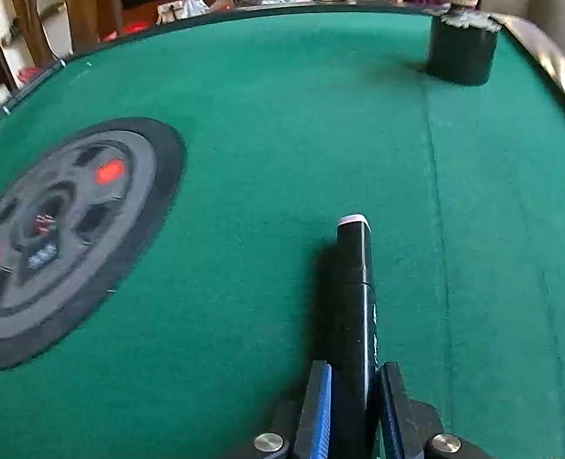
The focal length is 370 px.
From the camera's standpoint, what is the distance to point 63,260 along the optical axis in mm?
197

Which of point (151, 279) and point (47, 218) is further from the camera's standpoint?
point (47, 218)

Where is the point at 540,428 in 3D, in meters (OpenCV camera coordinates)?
(0.094, 0.072, 0.095)

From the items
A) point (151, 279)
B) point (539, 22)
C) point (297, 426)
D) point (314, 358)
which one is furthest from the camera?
point (539, 22)

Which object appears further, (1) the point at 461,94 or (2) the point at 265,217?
(1) the point at 461,94

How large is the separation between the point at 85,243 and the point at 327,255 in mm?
147

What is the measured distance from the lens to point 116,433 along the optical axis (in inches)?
4.92

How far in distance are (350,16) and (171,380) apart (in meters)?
0.460

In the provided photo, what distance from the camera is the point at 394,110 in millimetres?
243

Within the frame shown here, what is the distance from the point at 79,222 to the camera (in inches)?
8.55

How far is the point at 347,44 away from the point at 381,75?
0.088 m

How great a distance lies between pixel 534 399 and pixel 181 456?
13.8cm

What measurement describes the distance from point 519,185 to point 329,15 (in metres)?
0.368

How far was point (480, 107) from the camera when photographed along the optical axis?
23.8 centimetres

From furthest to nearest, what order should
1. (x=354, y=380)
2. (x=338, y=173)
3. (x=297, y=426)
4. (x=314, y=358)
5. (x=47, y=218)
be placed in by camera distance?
(x=47, y=218) → (x=338, y=173) → (x=314, y=358) → (x=354, y=380) → (x=297, y=426)

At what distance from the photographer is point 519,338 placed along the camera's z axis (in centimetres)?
12.1

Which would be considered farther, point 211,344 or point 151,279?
point 151,279

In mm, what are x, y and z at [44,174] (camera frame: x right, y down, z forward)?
(-215, -55, 275)

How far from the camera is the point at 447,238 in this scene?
0.162 meters

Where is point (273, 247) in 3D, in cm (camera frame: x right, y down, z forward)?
(-0.4, 0.9, 17.4)

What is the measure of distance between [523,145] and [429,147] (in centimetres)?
7.0

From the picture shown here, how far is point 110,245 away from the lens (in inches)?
7.73

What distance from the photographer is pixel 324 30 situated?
38.1 centimetres
